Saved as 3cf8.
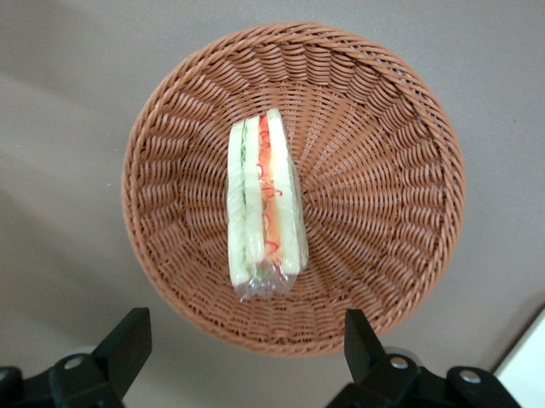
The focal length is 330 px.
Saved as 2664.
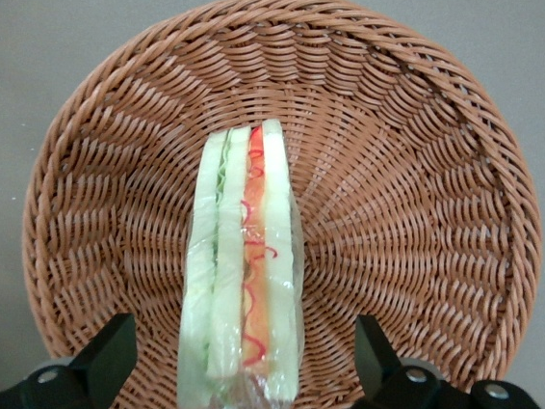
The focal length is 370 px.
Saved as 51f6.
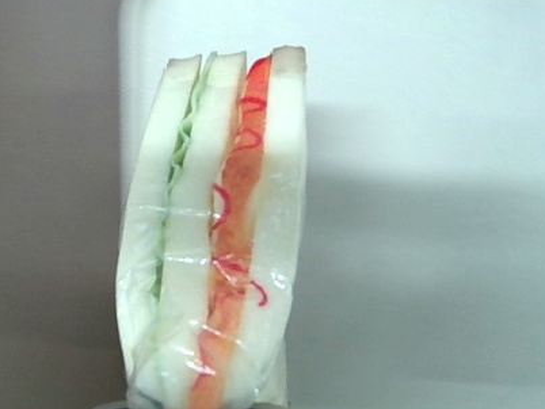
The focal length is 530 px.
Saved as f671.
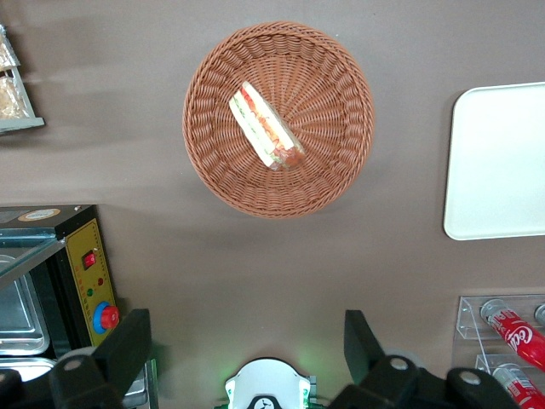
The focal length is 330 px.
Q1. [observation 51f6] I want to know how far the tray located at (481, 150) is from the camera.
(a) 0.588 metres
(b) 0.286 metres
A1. (b) 0.286 metres

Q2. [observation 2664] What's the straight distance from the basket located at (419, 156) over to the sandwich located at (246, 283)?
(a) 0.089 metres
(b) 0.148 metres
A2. (b) 0.148 metres

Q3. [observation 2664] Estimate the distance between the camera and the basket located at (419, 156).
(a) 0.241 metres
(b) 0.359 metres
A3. (a) 0.241 metres

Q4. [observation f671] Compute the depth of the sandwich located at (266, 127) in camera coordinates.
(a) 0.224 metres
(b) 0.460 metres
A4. (b) 0.460 metres

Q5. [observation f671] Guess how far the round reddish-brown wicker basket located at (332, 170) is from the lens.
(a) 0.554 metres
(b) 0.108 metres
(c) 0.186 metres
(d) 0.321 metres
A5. (a) 0.554 metres

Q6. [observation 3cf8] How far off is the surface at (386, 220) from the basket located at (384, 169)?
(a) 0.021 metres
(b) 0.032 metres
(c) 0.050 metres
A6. (c) 0.050 metres

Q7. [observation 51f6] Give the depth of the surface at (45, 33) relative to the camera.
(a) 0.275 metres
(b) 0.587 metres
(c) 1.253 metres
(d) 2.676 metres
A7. (a) 0.275 metres

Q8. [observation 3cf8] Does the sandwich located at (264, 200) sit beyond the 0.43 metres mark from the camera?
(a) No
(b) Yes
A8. (a) No

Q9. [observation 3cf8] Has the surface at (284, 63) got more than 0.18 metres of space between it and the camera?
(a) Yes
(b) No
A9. (a) Yes

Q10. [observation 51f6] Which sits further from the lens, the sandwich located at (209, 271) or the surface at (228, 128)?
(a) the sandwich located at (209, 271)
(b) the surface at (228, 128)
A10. (b) the surface at (228, 128)

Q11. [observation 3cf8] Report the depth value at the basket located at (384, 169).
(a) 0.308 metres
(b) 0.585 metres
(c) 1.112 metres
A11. (a) 0.308 metres

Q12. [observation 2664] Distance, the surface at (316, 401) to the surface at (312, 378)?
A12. 0.014 metres

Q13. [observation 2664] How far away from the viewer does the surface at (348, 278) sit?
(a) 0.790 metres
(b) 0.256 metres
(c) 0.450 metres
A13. (b) 0.256 metres

